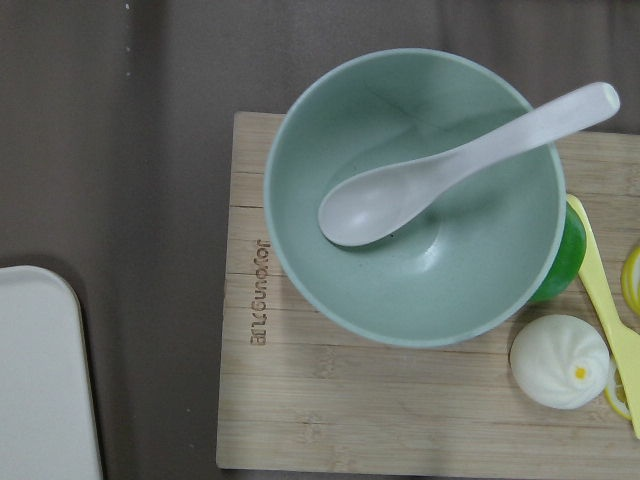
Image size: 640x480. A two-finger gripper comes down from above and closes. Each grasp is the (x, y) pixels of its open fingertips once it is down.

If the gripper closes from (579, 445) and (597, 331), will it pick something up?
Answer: No

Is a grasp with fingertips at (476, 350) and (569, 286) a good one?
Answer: No

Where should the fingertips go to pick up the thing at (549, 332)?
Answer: [[523, 411], [575, 301]]

